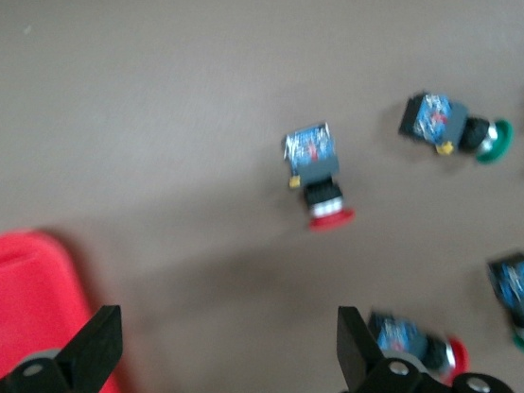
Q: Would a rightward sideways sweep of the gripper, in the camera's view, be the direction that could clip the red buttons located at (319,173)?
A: yes
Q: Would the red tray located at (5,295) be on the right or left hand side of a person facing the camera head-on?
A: right
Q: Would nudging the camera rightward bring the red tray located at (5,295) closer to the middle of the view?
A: no
